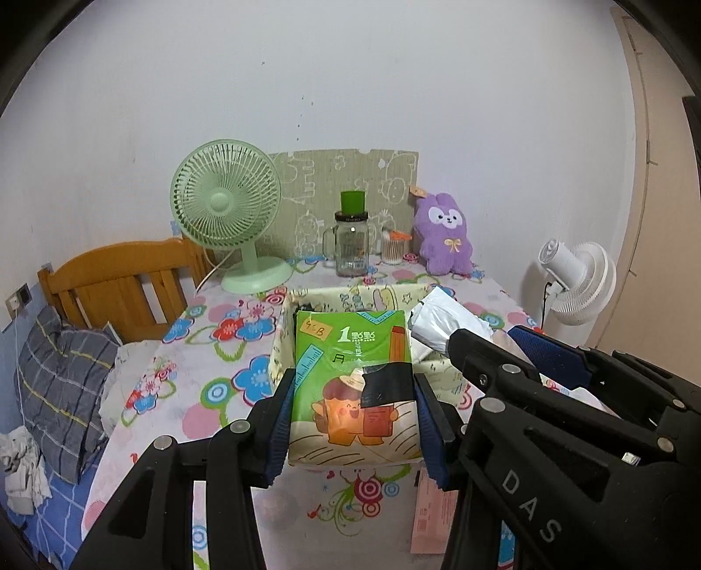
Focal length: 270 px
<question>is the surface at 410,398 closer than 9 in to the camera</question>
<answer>yes</answer>
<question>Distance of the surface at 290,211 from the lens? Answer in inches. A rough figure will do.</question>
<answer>26 in</answer>
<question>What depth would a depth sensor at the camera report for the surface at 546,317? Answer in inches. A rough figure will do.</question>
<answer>28 in</answer>
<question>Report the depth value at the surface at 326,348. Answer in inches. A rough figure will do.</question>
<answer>4 in</answer>
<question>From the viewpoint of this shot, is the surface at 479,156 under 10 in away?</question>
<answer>no</answer>
